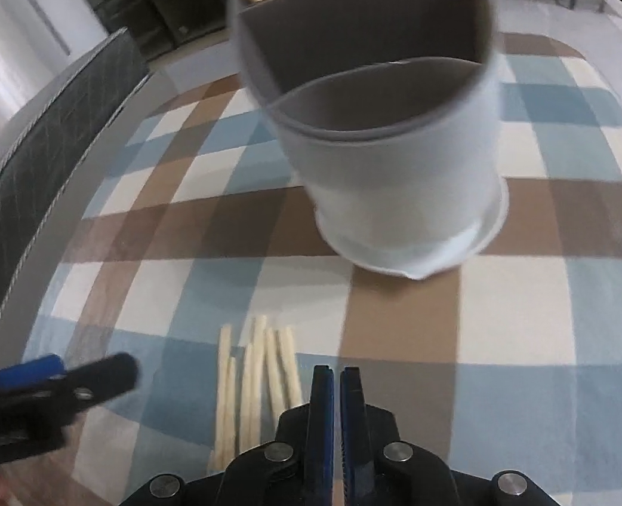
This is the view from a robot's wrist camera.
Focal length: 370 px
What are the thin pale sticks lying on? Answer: A checked tablecloth
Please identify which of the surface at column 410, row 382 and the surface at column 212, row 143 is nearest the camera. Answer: the surface at column 410, row 382
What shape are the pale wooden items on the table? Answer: Long, thin and straight
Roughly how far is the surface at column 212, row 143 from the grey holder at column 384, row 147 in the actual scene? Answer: 28.3 cm
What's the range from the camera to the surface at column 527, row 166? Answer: 21.6 cm
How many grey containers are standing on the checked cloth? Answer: There is one grey container.
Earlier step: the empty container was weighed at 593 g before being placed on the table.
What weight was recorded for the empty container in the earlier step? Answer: The recorded weight was 593 g.
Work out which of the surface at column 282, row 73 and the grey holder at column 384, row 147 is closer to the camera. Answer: the grey holder at column 384, row 147
